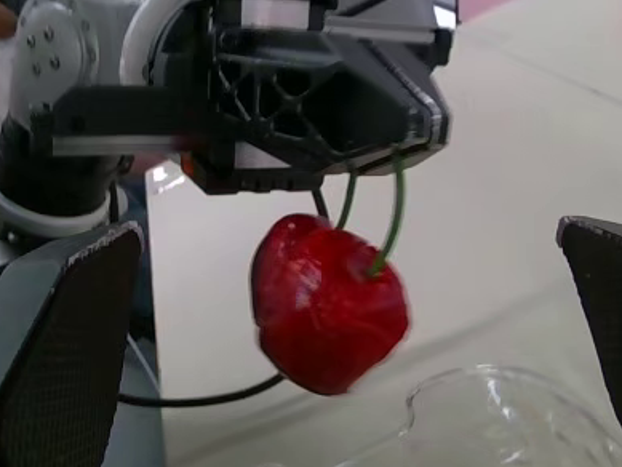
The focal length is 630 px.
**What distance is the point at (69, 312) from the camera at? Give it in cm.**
7.3cm

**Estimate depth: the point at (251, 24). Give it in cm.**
16.0cm

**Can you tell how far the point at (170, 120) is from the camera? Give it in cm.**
15.7cm

